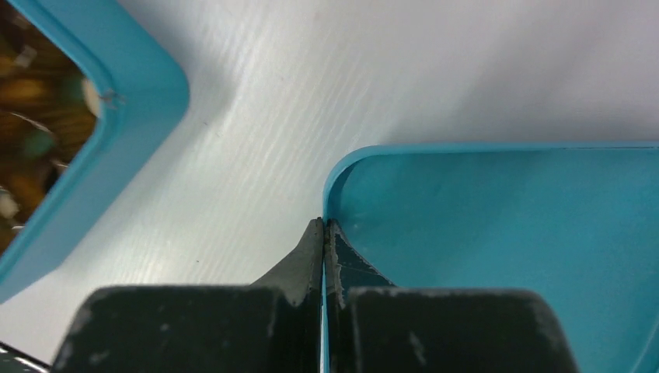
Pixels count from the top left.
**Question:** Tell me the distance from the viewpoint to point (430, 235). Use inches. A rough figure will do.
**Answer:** 7

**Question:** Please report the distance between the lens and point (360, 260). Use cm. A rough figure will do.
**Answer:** 10

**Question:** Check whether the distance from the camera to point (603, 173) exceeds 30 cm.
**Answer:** nope

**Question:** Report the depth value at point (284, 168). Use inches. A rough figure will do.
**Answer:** 7

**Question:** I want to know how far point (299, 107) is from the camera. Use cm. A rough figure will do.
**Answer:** 17

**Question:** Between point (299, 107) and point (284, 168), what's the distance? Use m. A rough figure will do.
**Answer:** 0.03

